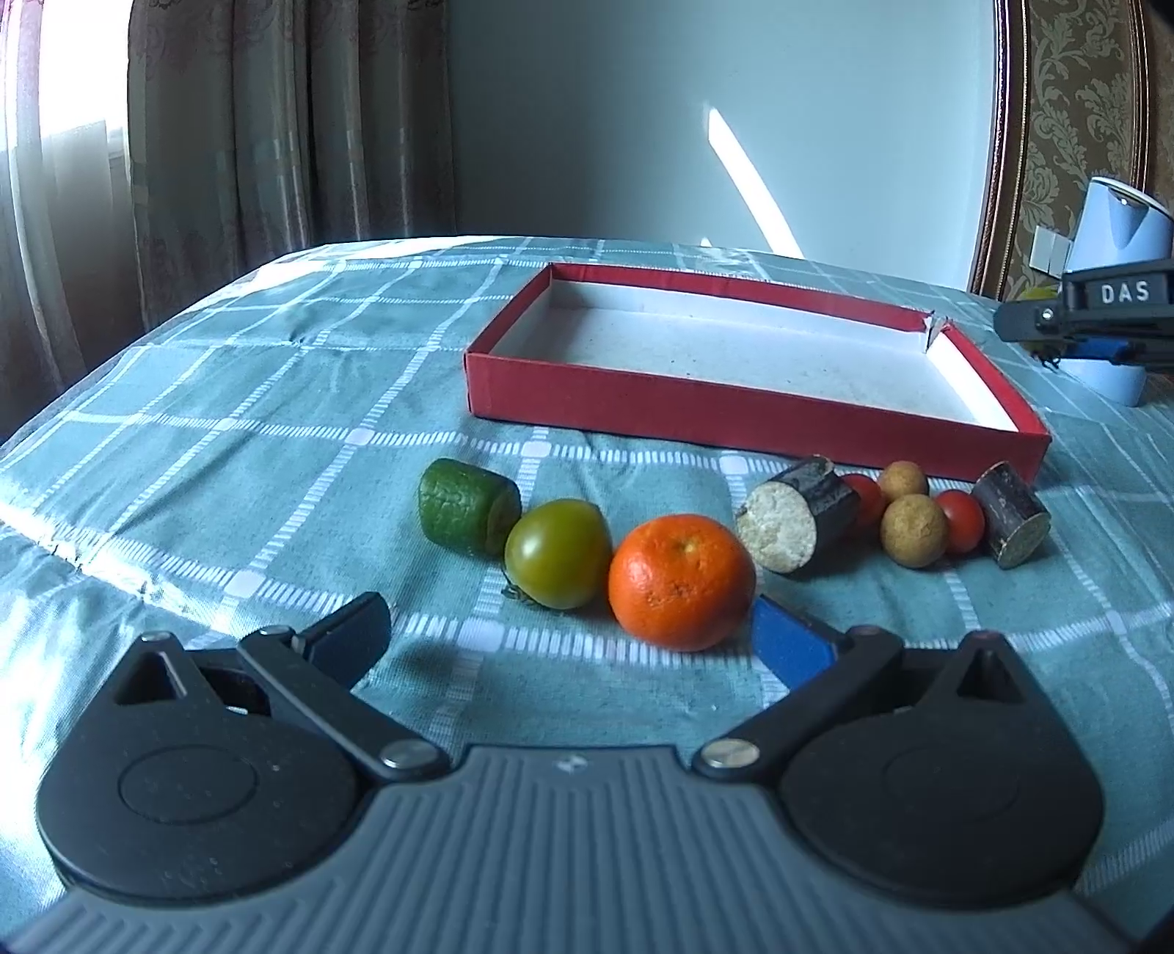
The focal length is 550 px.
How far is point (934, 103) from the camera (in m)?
0.734
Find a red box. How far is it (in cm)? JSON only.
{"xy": [637, 352], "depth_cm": 33.7}
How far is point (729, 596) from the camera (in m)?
0.147
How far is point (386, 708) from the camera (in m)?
0.135
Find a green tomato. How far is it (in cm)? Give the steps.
Location: (560, 544)
Opposite edges: (546, 606), (570, 499)
Span in the image = √((570 − 546)² + (606 − 499)²) = 110 px
Real span ≈ 3.4 cm
Distance from the camera = focal length × real span ÷ span in the image = 550 × 3.4 ÷ 110 = 17.0 cm
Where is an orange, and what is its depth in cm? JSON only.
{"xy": [682, 574], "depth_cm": 14.8}
